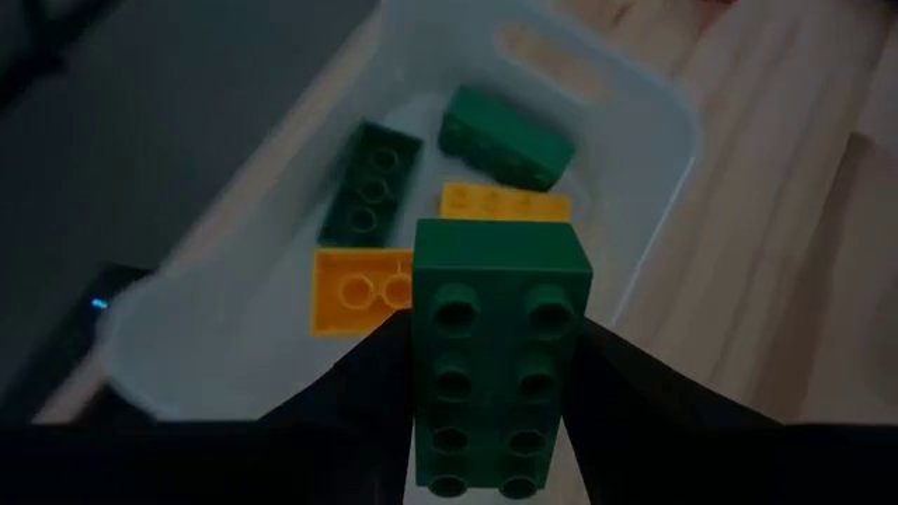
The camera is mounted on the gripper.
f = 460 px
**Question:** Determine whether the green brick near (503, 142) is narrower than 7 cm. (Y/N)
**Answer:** Y.

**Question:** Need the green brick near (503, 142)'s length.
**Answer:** 6.3 cm.

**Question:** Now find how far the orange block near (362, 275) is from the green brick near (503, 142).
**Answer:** 9.7 cm.

